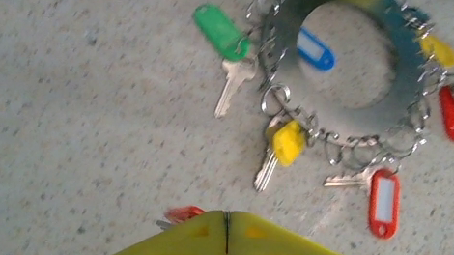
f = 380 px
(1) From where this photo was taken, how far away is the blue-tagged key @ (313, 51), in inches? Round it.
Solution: about 11 in
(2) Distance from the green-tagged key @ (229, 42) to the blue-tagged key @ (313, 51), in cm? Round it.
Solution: about 7 cm
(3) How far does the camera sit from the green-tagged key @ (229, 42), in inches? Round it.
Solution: about 10 in
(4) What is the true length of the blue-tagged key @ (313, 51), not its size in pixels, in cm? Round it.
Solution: about 3 cm
